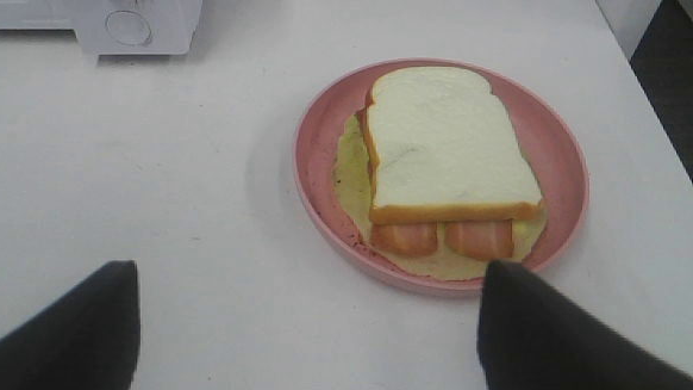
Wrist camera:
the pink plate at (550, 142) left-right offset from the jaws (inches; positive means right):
7.4
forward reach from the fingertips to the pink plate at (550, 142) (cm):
32.0
